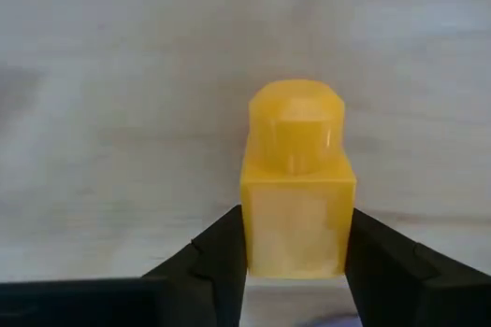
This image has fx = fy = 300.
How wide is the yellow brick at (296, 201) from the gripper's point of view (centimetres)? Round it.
3 cm
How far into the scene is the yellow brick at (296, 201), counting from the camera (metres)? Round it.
0.08 m
